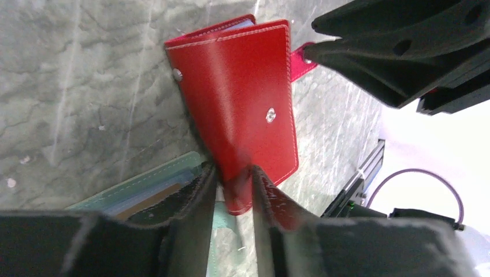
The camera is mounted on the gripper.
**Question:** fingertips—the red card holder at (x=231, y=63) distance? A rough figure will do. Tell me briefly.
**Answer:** Approximately 0.06 m.

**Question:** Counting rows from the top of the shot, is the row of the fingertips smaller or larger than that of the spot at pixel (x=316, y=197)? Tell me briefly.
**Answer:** The row number is smaller for the fingertips.

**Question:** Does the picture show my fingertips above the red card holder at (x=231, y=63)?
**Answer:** No.

